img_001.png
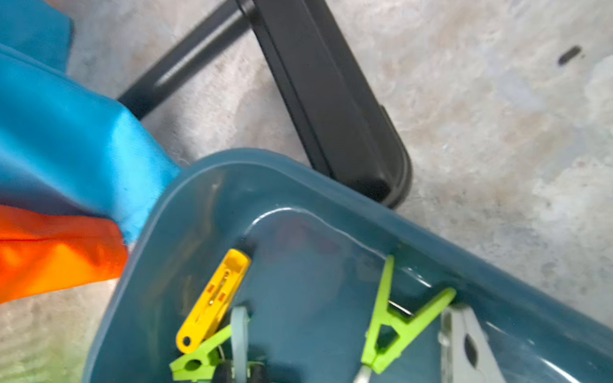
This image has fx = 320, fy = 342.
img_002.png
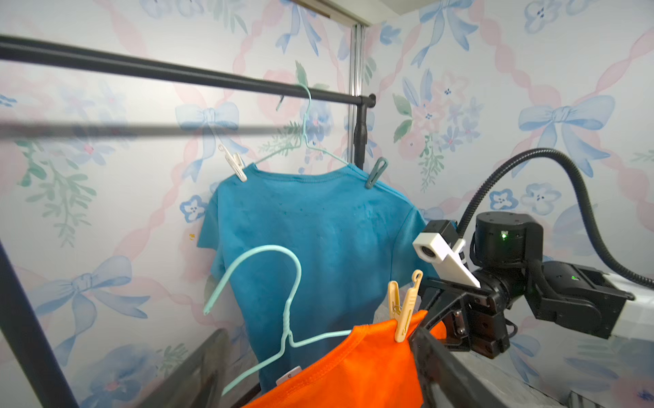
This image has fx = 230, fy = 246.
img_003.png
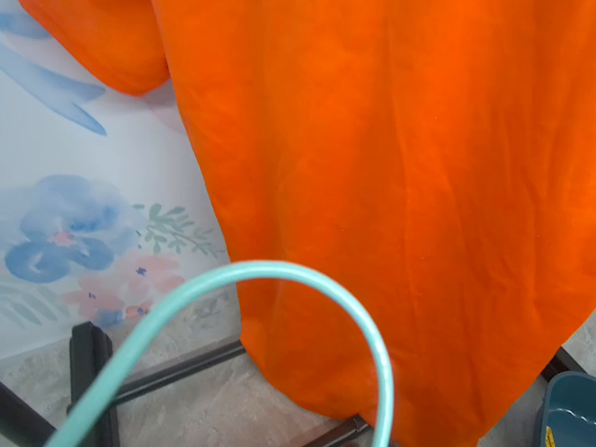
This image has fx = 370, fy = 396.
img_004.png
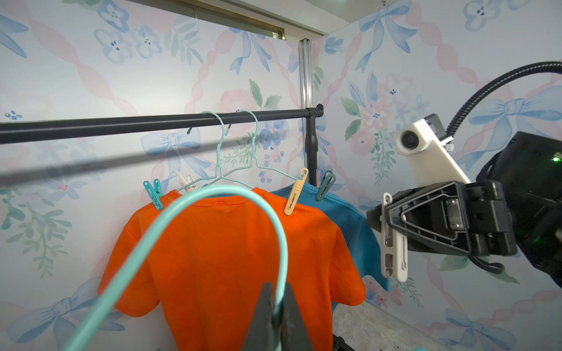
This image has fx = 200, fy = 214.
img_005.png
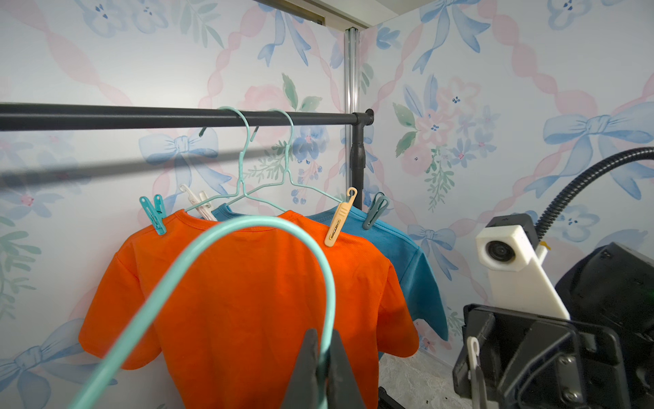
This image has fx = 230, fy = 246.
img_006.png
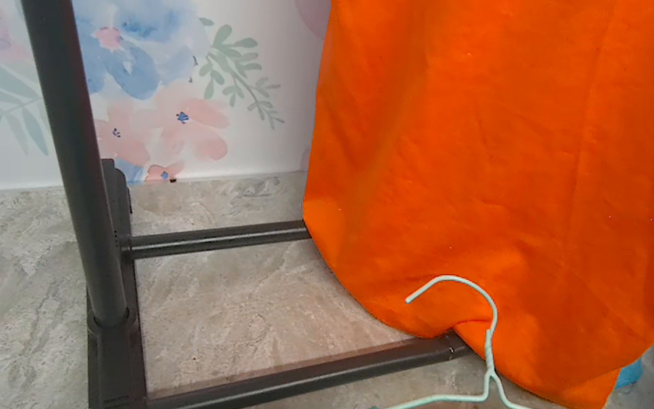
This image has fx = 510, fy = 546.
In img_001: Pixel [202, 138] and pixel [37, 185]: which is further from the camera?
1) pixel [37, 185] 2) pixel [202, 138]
2

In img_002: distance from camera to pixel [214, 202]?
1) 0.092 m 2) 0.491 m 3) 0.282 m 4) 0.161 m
2

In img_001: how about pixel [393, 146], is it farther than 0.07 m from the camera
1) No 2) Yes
2

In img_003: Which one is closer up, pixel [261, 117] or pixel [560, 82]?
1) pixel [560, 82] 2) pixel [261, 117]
1

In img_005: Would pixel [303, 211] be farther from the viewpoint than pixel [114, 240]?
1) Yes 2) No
1

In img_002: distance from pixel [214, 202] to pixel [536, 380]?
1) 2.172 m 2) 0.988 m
2

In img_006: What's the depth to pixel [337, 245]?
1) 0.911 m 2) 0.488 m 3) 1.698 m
2

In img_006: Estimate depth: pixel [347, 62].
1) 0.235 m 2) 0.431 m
2

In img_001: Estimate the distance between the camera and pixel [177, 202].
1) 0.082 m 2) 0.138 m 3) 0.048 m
2

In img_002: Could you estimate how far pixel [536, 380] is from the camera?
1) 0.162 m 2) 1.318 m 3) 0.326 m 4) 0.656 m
4

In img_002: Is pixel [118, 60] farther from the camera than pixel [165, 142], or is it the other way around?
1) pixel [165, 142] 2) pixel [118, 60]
1

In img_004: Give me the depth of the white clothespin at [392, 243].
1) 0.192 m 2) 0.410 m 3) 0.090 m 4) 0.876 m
1

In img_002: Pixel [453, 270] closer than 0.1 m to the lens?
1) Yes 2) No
2

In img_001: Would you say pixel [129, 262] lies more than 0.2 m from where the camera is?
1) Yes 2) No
2

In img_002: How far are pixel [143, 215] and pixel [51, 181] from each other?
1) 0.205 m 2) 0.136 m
2

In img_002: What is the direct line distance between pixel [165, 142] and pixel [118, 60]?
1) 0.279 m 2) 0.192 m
1

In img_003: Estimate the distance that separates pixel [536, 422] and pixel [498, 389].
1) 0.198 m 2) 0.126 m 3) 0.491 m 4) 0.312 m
1

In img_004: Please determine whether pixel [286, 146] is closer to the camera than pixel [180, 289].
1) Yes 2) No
2

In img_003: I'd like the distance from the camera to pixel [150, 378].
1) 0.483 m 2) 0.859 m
1

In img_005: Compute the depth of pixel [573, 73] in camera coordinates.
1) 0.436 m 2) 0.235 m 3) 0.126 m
1

